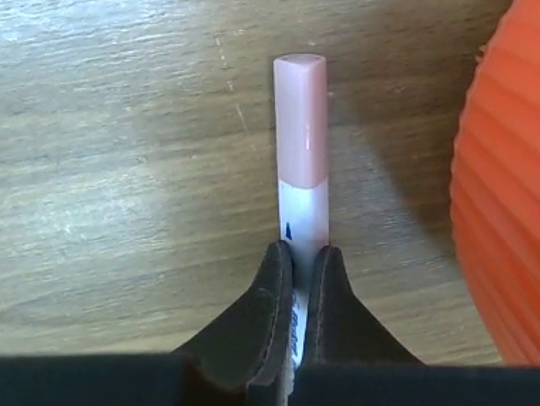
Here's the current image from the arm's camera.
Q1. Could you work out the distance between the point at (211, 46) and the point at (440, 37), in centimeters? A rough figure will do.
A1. About 5 centimeters apart.

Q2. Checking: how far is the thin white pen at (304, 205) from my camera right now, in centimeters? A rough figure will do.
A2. About 14 centimeters.

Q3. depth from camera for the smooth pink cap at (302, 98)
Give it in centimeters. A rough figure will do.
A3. 13 centimeters from the camera.

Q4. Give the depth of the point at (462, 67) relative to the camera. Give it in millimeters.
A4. Approximately 134 millimeters.

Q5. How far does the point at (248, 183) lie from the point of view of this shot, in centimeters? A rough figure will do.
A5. Maybe 15 centimeters.

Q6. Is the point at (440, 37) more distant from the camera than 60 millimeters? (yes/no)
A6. Yes.

